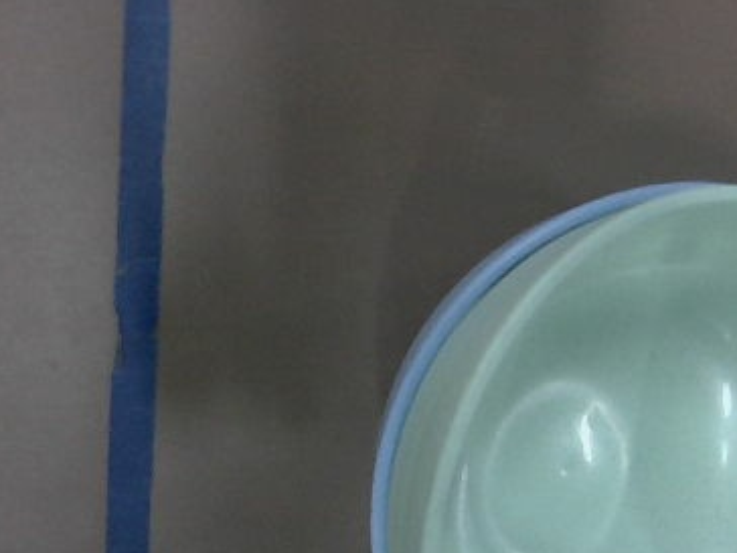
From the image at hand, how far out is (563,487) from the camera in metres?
0.248

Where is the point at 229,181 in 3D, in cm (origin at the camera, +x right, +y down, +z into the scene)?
(-3.3, -2.2, 22.5)

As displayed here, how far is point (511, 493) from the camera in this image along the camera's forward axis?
0.800 ft

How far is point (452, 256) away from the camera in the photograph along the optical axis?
0.775 feet

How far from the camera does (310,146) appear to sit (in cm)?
22.7

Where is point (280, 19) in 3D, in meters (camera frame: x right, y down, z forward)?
(-0.020, -0.060, 0.221)

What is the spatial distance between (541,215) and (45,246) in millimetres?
120

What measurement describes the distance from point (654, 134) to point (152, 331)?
13.7 cm

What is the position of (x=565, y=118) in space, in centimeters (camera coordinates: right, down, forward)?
(5.0, -4.0, 23.6)

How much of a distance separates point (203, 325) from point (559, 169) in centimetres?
9.7

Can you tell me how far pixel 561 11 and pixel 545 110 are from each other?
0.082 ft

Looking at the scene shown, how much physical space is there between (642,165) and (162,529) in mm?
153

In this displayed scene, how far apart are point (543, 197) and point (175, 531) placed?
0.125 meters

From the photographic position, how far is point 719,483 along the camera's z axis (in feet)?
0.815

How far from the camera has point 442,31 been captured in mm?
228

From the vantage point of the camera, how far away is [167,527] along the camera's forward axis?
0.235 meters

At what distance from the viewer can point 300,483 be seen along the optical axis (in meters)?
0.238

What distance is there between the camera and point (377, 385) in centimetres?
23.8
